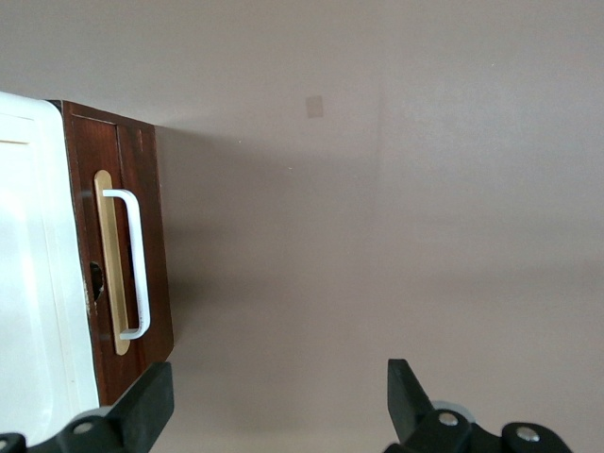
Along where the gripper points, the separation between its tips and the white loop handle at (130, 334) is 23.8 cm.
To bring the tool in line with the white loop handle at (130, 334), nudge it left.
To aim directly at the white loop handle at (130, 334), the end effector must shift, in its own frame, down.
